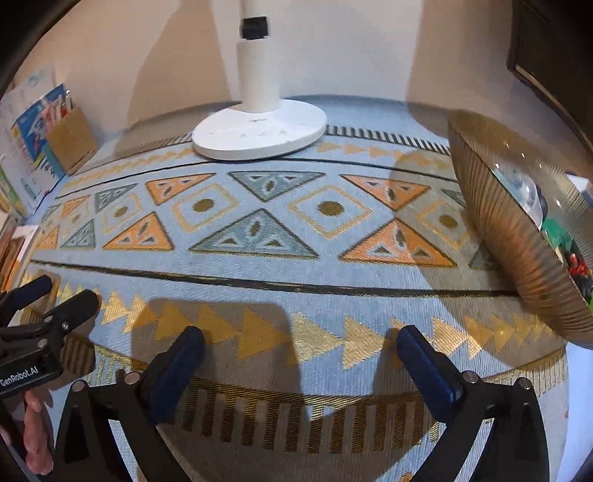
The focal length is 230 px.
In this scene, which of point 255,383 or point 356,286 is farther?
point 356,286

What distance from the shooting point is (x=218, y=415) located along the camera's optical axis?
8.9 centimetres

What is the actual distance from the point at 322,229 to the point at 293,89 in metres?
0.262

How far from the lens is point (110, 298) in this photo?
123 millimetres

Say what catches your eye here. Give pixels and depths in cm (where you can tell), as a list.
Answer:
- patterned blue cloth (297, 266): 13.6 cm
- ribbed gold bowl (519, 238)

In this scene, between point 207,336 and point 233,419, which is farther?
point 207,336

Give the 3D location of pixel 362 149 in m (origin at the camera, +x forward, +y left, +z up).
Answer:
(0.211, -0.066, 0.117)

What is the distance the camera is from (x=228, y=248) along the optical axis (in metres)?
0.144

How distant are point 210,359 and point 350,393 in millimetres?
73

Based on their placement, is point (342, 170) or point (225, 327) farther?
point (342, 170)

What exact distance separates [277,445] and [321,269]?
0.100 metres

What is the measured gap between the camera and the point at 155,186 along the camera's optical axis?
18.9 cm

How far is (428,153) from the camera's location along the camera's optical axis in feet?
0.709

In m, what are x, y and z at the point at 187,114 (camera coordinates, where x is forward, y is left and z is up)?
(0.290, 0.185, 0.246)

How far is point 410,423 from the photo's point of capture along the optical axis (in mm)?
84

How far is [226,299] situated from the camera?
0.124 metres

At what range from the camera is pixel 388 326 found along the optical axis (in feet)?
0.375

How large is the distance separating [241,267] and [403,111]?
12.88 inches
